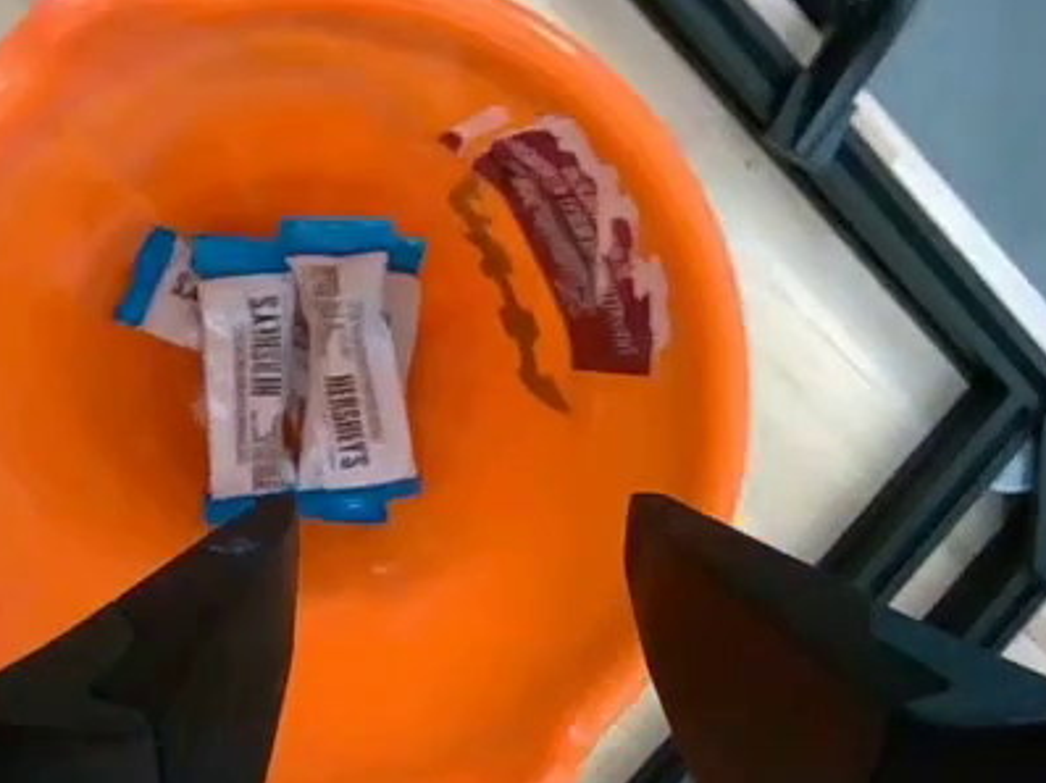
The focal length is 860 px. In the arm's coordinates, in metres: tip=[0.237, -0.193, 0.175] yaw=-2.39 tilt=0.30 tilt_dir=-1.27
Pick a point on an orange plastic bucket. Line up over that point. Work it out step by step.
Orange plastic bucket: at (229, 88)
Spot straight below the gripper: (373, 415)
Offset right in the image ≈ -0.036 m
Offset up in the image ≈ 0.077 m
Image right, in the arm's axes = (cos(yaw), sin(yaw)) = (cos(-2.39), sin(-2.39)) = (-0.731, -0.683)
Image up, in the arm's axes = (-sin(yaw), cos(yaw)) = (0.683, -0.731)
Move = offset right × image right + offset up × image up = -0.036 × (-0.731, -0.683) + 0.077 × (0.683, -0.731) = (0.079, -0.032) m
New position = tip + move = (0.237, -0.193) + (0.079, -0.032) = (0.316, -0.225) m
Distance to move = √(0.079² + (-0.032)²) = 0.085 m
Lined up to begin with (within 0.02 m)? 0.085 ≥ 0.02, so no
